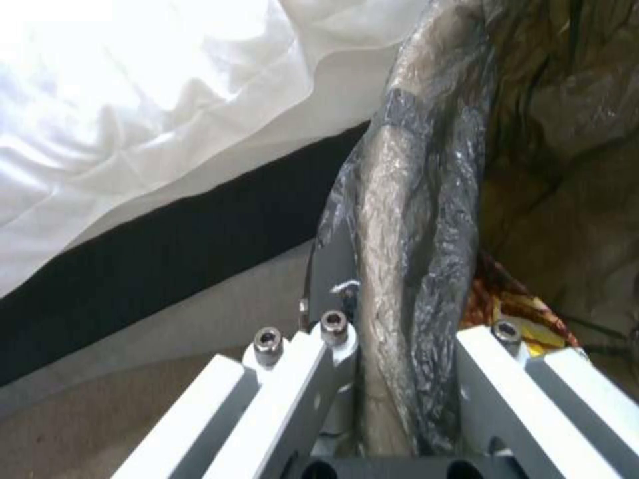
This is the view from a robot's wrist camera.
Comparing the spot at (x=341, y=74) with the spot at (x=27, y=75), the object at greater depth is the spot at (x=341, y=74).
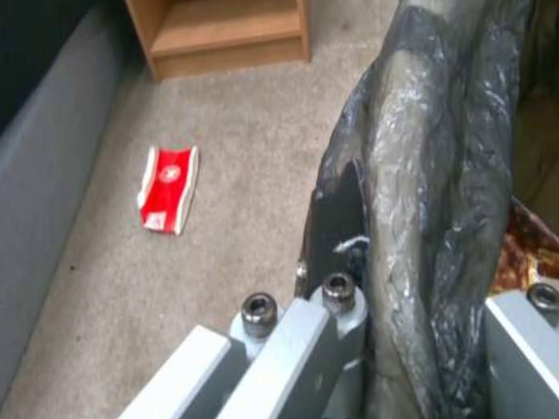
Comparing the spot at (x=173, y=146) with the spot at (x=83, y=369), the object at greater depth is the spot at (x=173, y=146).
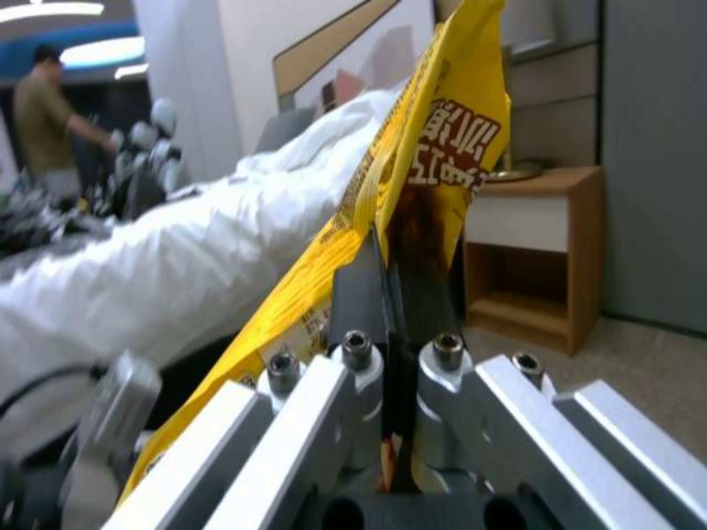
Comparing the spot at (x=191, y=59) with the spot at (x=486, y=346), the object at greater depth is the spot at (x=191, y=59).
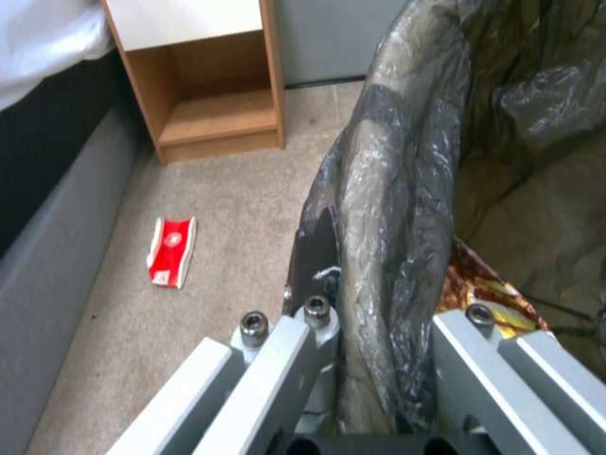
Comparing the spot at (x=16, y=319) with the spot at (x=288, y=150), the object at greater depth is the spot at (x=288, y=150).
